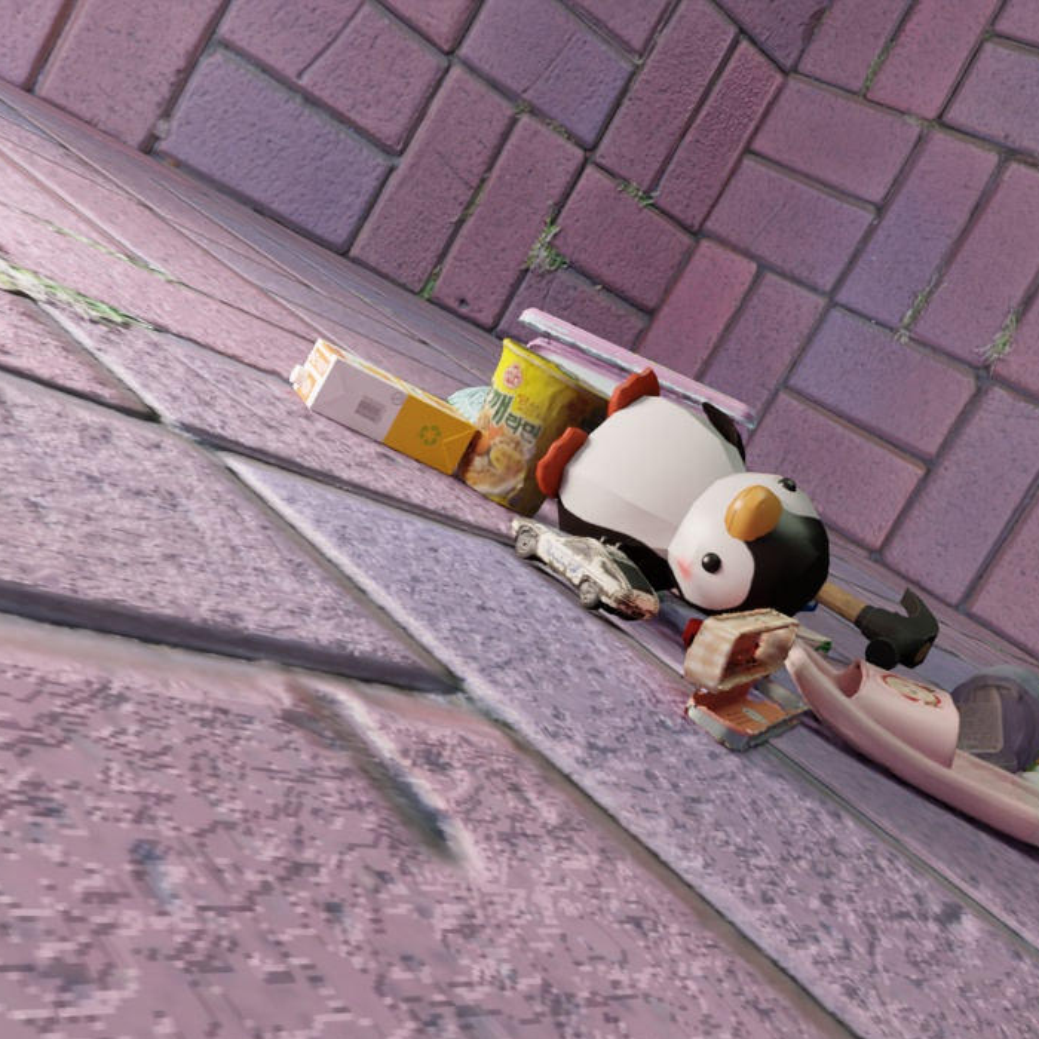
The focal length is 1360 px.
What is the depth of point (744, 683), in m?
0.728
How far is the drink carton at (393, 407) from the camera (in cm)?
98.0
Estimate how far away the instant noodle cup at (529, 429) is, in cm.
101.5
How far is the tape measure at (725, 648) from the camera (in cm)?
87.8
